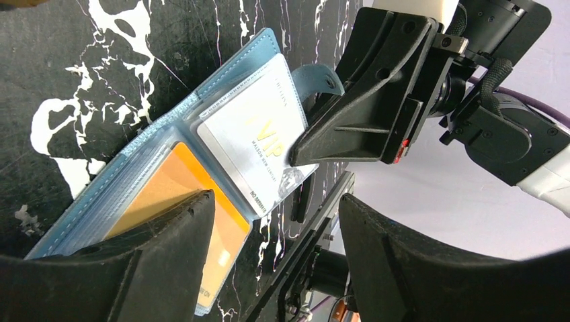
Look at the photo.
Q: From which side should air be blown at the light blue card holder at pixel (x=80, y=229) to move it away from the photo's middle, left or right?
A: right
Q: Would at least one of these be false in the camera view: 'the orange-gold credit card at pixel (x=181, y=178) is right of the gripper', 'the gripper is left of the orange-gold credit card at pixel (x=181, y=178)'?
A: yes
